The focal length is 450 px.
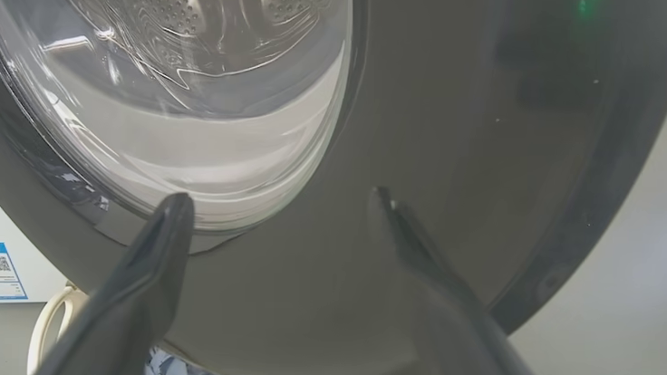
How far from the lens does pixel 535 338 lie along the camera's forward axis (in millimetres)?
682

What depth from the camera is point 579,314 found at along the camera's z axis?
0.725 metres

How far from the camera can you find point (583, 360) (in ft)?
2.185

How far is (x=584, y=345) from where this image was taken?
2.245ft

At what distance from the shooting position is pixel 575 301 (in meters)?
0.743

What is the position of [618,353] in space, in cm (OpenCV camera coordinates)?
(39.2, 22.8, 68.4)

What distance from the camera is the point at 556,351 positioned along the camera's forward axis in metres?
0.669

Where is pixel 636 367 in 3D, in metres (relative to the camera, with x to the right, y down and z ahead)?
(0.409, 0.241, 0.672)

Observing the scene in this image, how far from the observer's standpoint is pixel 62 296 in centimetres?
43.3

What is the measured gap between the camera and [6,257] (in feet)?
1.627

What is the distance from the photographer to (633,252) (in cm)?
85.3

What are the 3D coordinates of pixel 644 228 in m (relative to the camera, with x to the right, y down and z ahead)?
(0.588, 0.075, 0.912)
